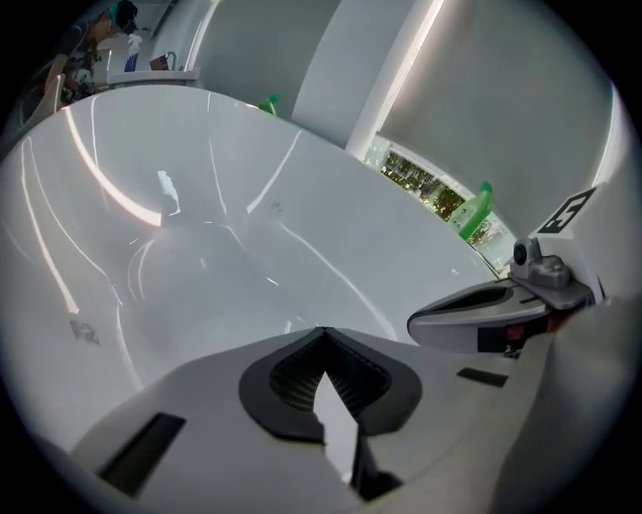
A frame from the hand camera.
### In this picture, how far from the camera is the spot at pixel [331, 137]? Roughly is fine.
The camera is 33cm from the spot at pixel [331, 137].

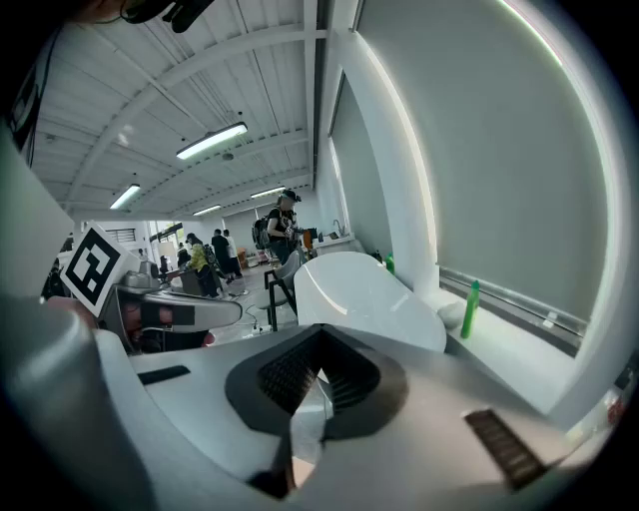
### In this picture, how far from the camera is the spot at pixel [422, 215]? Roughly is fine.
The camera is 70cm from the spot at pixel [422, 215].

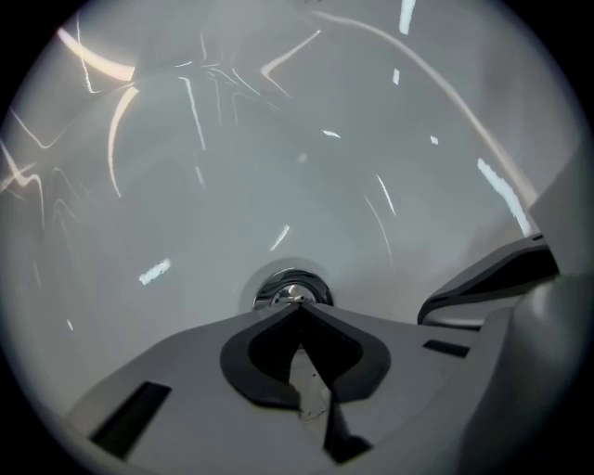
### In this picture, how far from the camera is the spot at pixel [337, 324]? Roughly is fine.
The camera is 7cm from the spot at pixel [337, 324].

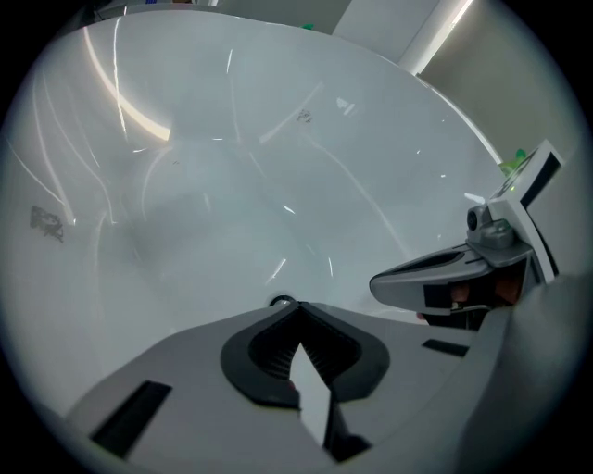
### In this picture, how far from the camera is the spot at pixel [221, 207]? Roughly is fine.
The camera is 32cm from the spot at pixel [221, 207].

